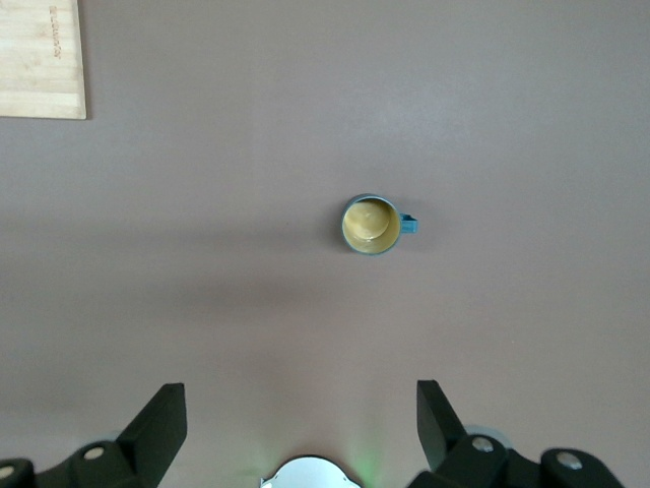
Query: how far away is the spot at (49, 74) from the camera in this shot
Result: Around 59.3 centimetres.
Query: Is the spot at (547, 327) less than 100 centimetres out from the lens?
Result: Yep.
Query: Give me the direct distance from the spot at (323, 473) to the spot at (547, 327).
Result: Around 46.4 centimetres.
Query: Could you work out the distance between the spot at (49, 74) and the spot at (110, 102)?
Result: Around 9.4 centimetres.
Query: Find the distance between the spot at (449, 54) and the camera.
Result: Around 57.4 centimetres.
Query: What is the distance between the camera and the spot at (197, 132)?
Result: Around 61.2 centimetres.
